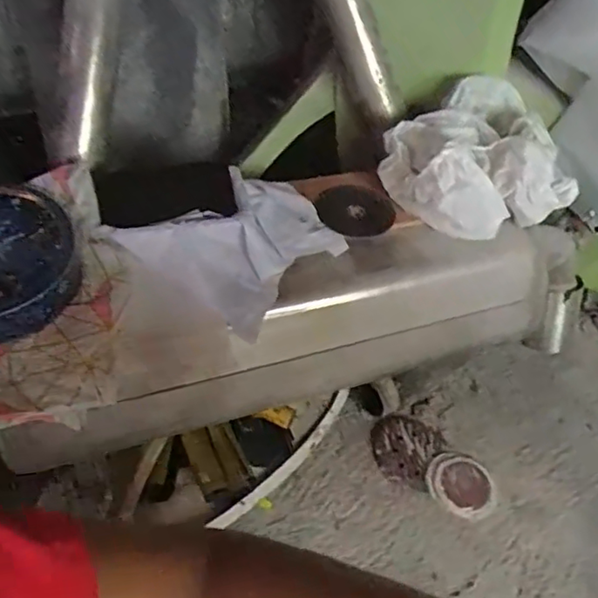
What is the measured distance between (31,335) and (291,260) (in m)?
0.32

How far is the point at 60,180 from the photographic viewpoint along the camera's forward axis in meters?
0.76

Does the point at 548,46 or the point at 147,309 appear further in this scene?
the point at 548,46

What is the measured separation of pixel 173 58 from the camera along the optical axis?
1043mm

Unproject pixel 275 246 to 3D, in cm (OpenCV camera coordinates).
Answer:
(-3.0, -6.7, 77.9)

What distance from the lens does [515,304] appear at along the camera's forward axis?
2.803 ft

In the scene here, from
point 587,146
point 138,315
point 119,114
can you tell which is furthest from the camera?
point 587,146

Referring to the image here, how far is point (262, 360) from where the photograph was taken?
774 mm

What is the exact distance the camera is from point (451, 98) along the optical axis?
88.7 centimetres

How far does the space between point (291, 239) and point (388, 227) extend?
0.445 ft

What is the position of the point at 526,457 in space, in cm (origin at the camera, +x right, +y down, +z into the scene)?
(37.5, 26.0, 100.8)

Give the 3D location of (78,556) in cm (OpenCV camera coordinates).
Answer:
(-10.3, 12.0, 28.6)

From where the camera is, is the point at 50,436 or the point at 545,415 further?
the point at 545,415

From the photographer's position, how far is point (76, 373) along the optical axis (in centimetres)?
63.6

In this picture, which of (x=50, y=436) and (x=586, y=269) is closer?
(x=50, y=436)

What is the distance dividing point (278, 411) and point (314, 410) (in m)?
0.10

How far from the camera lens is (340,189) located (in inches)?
34.59

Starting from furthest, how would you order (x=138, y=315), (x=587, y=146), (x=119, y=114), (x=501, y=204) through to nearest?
1. (x=587, y=146)
2. (x=119, y=114)
3. (x=501, y=204)
4. (x=138, y=315)

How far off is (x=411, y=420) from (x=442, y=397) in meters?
0.07

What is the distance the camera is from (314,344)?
0.79 meters

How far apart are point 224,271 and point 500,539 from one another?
0.58 meters

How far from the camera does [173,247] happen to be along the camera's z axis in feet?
2.45

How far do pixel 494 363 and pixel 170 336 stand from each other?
0.64 m
